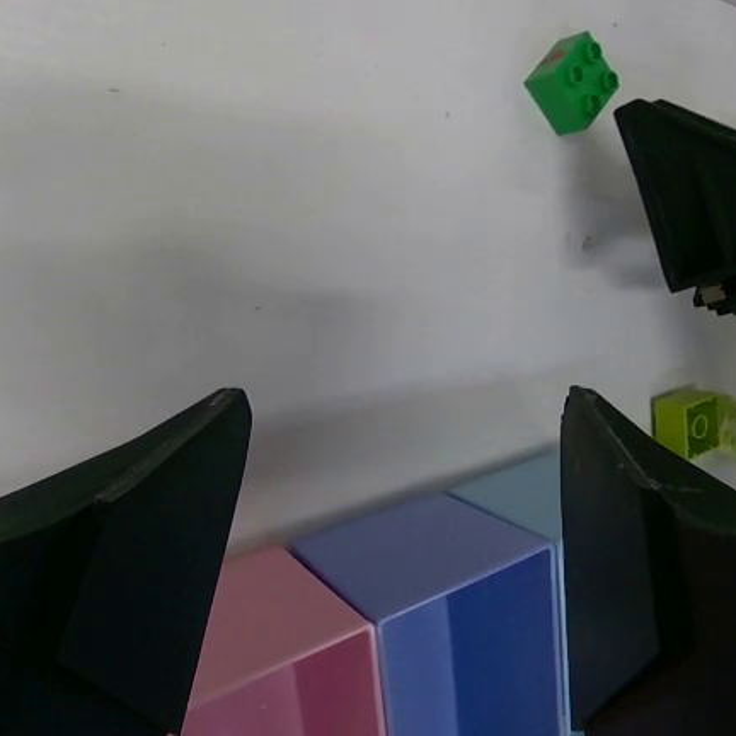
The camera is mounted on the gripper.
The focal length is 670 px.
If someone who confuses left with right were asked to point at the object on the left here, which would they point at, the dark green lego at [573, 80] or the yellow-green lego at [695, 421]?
The yellow-green lego.
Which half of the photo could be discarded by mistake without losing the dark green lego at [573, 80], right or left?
Left.
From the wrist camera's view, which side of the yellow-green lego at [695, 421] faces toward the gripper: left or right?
Left.
